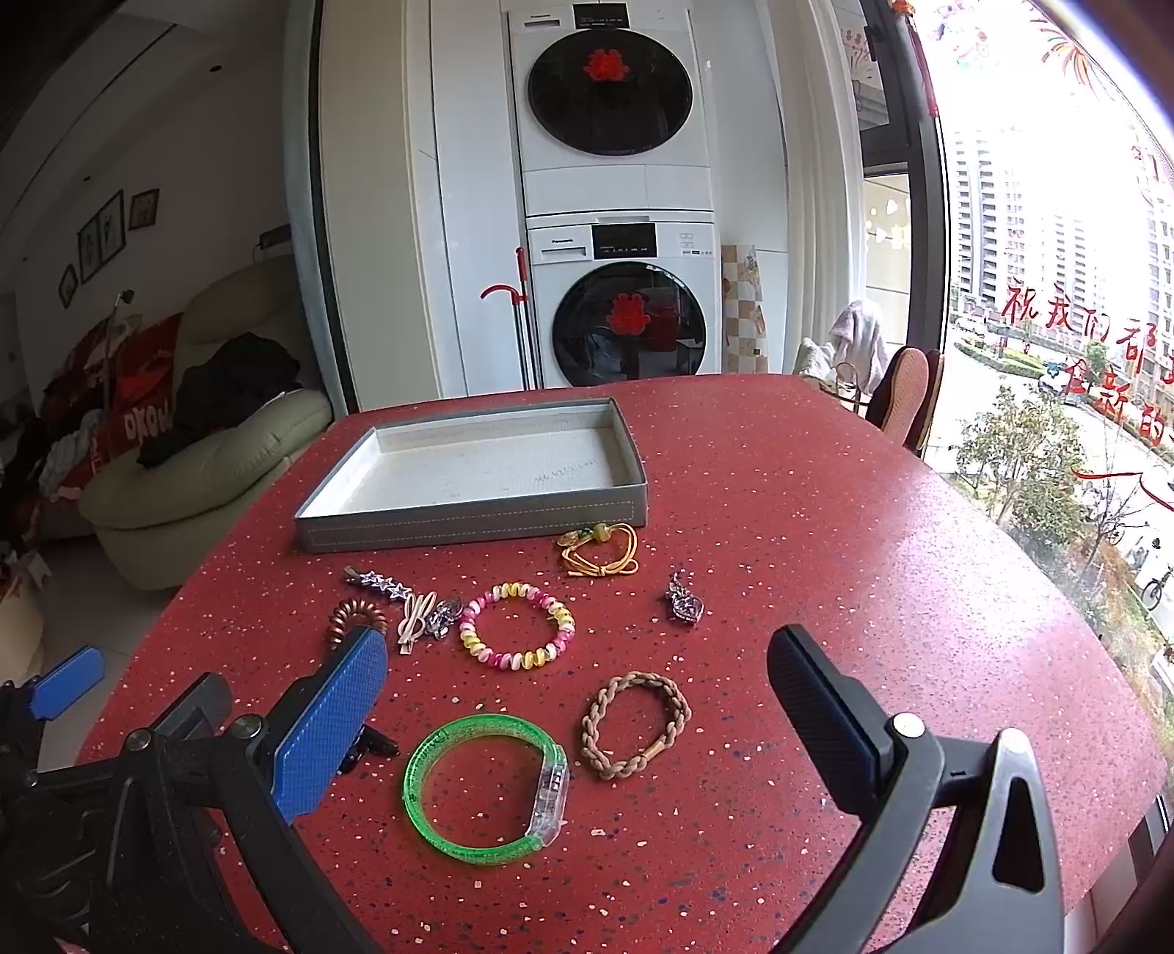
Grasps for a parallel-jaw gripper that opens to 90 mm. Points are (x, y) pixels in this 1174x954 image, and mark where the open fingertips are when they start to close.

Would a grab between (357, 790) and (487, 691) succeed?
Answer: No

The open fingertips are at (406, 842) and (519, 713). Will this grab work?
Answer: Yes

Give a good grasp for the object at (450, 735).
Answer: [[402, 831], [571, 743]]

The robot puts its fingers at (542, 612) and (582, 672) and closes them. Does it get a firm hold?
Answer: No

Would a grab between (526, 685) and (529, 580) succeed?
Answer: Yes

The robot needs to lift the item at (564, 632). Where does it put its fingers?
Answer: [[463, 671], [548, 588]]

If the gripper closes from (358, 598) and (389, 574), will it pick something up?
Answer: Yes

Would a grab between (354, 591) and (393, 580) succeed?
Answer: No

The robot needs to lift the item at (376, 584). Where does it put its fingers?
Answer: [[360, 602], [393, 572]]

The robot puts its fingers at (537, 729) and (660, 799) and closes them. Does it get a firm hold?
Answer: No

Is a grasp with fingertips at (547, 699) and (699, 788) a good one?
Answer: Yes

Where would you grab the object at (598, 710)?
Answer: [[578, 693], [690, 759]]

